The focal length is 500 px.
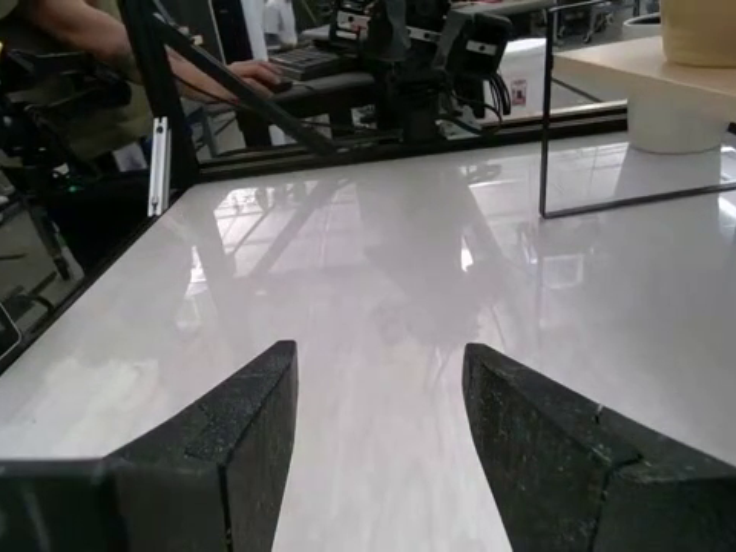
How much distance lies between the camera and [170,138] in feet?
2.444

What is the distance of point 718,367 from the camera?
0.296 metres

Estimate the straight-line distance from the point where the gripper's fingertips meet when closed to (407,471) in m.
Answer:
0.169

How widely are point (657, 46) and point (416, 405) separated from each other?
340 millimetres

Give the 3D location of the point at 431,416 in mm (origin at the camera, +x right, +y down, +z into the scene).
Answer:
(36, 81, 289)

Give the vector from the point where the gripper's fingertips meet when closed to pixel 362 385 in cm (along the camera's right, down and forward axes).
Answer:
(-0.7, 5.2, 21.0)

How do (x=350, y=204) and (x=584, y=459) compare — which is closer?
(x=584, y=459)

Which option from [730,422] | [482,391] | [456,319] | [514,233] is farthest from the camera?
[514,233]

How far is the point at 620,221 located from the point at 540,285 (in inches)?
5.44

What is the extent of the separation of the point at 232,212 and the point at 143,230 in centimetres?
12.2

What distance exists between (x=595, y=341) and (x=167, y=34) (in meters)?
0.663

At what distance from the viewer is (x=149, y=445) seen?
0.061 meters

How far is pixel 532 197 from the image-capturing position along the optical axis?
0.554 meters

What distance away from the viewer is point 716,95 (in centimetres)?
26.6

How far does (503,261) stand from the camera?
0.436 m

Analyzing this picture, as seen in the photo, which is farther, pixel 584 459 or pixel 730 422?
pixel 730 422

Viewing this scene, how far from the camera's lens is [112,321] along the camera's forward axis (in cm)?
44.3

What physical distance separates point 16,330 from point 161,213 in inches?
12.33

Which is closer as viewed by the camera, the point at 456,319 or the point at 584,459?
the point at 584,459

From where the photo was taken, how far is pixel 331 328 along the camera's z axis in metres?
0.381

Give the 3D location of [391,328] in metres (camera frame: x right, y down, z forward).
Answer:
(0.017, 0.039, 0.370)

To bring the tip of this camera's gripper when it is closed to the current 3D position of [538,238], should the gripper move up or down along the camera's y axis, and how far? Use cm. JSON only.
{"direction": "up", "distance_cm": 5.3}

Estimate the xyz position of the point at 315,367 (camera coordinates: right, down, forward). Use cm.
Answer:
(-3.7, 6.3, 34.2)

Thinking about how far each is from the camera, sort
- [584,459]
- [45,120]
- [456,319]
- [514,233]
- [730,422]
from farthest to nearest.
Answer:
[45,120]
[514,233]
[456,319]
[730,422]
[584,459]

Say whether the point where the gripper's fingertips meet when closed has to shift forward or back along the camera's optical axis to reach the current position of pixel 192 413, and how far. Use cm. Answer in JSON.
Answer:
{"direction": "back", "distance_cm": 3.9}

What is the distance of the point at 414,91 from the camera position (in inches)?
27.94

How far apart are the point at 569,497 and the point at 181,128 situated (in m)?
0.789
